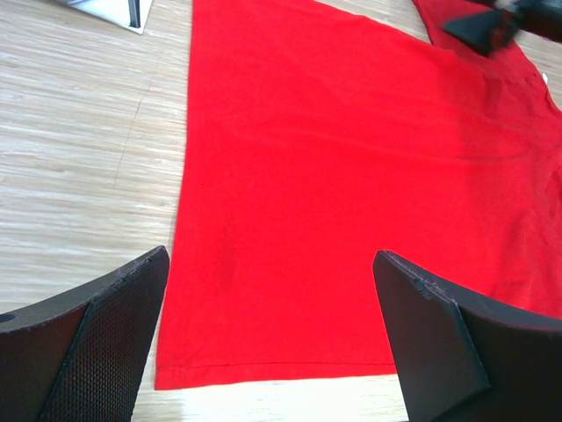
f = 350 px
> What's the camera's distance to point column 78, row 301?
Options: 5.0 cm | 8.7 cm
8.7 cm
> quick q: point column 366, row 185 farther from cam than point column 515, row 189?
Options: Yes | No
No
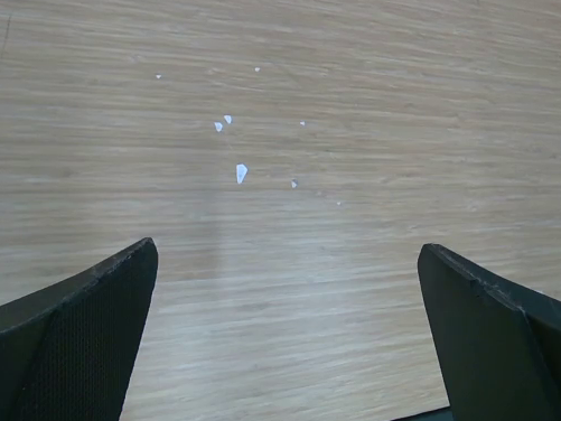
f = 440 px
> What's the camera's distance to point column 11, row 69?
Options: 45.2 cm | 31.0 cm
31.0 cm
> quick q: point column 93, row 94 farther from cam than point column 385, row 337?
Options: Yes | No
No
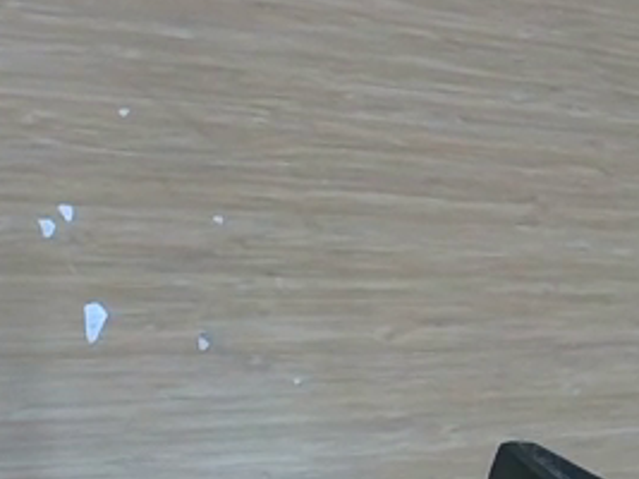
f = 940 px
> What's the camera's distance to point column 470, row 367?
Options: 44.6 cm | 75.8 cm
44.6 cm
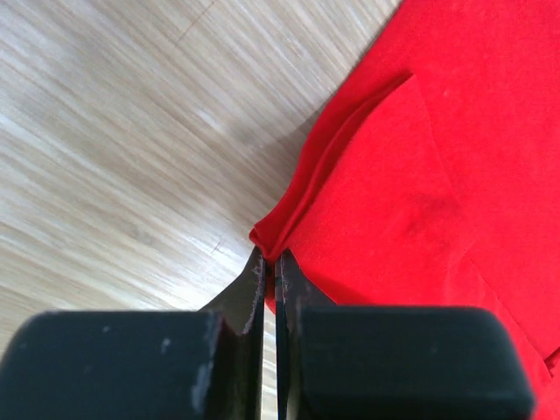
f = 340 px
> What's the camera's distance to point column 195, row 284?
Options: 31.8 cm | 54.6 cm | 18.5 cm
18.5 cm
